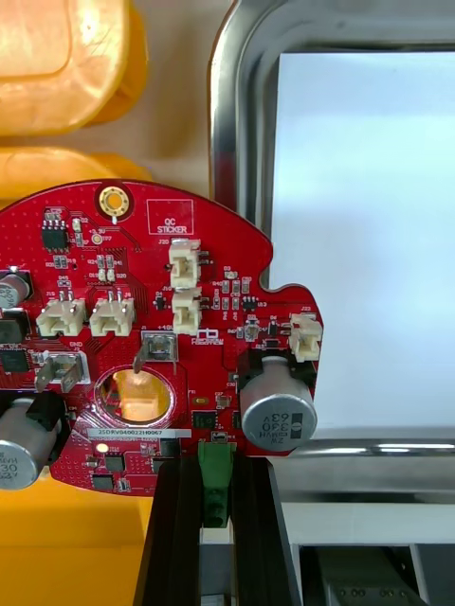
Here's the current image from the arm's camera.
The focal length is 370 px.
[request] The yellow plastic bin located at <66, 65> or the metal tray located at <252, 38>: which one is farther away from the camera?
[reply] metal tray
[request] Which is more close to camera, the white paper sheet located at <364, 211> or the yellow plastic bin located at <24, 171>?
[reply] yellow plastic bin
